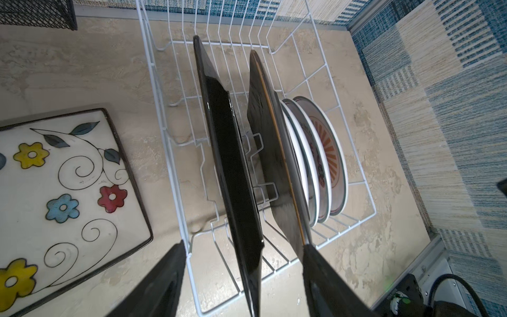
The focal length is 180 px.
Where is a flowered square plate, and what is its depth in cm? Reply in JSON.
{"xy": [74, 223], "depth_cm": 24.5}
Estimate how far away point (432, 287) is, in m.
0.492
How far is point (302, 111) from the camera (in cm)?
23.4
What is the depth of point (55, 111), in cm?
27.3
